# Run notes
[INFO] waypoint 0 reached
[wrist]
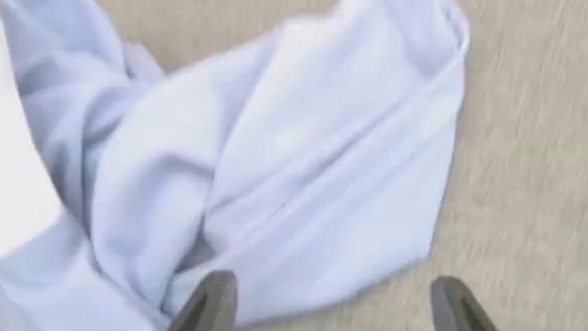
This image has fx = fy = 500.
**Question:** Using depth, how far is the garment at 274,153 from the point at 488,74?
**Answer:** Best guess: 8.2 cm.

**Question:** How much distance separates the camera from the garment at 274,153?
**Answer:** About 18.7 cm from the camera.

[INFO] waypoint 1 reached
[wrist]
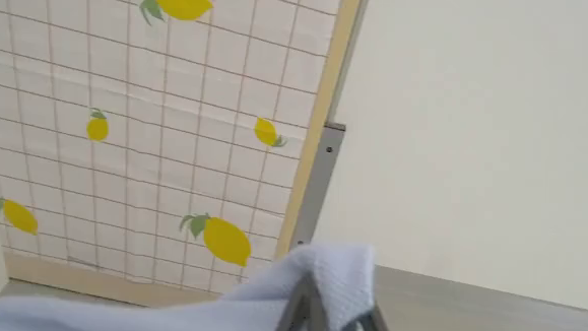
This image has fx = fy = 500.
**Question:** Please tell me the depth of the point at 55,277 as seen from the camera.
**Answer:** Around 89.4 cm.

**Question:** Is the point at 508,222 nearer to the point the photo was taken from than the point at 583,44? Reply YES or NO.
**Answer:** NO

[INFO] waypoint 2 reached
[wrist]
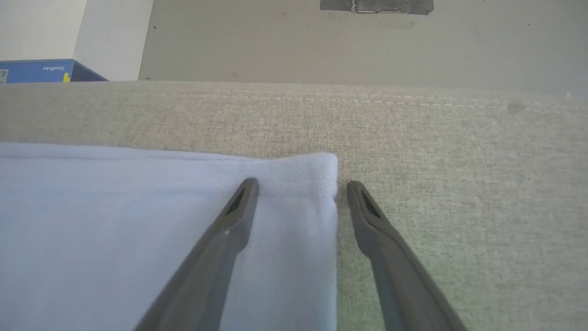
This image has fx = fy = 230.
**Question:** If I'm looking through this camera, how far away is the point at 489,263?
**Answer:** Depth: 10.5 cm.

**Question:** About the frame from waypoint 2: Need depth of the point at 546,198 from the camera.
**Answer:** Estimated at 11.1 cm.

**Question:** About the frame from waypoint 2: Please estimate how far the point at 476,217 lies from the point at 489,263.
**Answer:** I get 2.2 cm.

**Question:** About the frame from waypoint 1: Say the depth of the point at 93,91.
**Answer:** About 70.7 cm from the camera.

